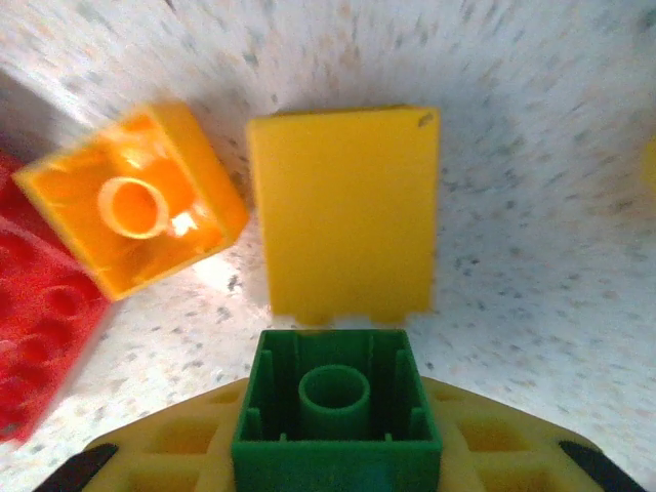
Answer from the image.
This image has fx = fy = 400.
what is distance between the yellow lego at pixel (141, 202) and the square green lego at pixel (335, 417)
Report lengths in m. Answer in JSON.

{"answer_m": 0.060}

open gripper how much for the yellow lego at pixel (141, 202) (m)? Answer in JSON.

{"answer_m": 0.036}

